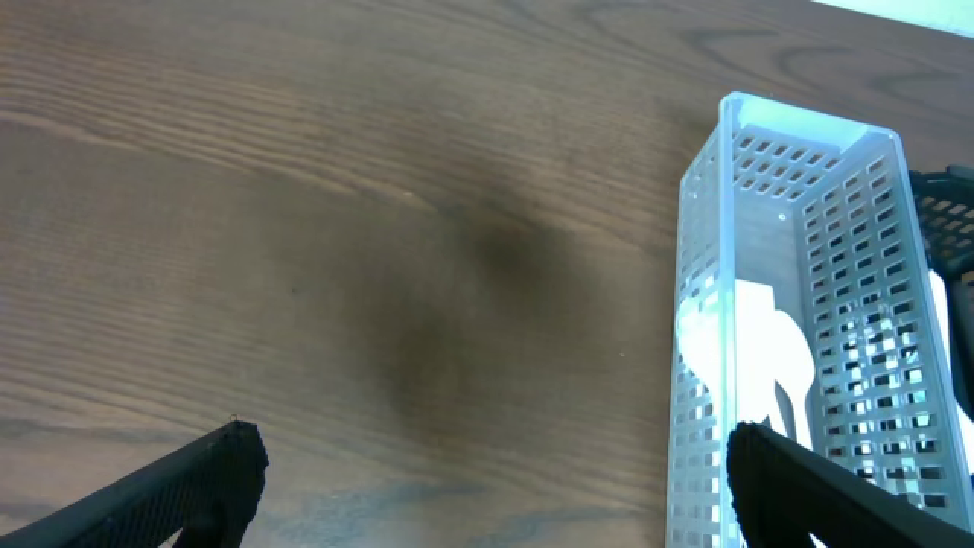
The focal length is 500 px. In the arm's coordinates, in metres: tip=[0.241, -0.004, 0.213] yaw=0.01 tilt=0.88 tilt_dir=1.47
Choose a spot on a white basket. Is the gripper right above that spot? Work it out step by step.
White basket: at (796, 203)
Spot straight below the gripper: (435, 479)
Offset right in the image ≈ 0.282 m
Offset up in the image ≈ 0.213 m
Image right, in the arm's axes = (cos(yaw), sin(yaw)) = (cos(0.01), sin(0.01)) = (1.000, 0.010)
Image up, in the arm's axes = (-sin(yaw), cos(yaw)) = (-0.010, 1.000)
Move = offset right · image right + offset up · image up = 0.282 · (1.000, 0.010) + 0.213 · (-0.010, 1.000) = (0.280, 0.216) m
New position = tip + move = (0.241, -0.004) + (0.280, 0.216) = (0.521, 0.212) m
Distance to move = √(0.280² + 0.216²) = 0.354 m
Lined up (within 0.02 m)? 0.354 ≥ 0.02, so no
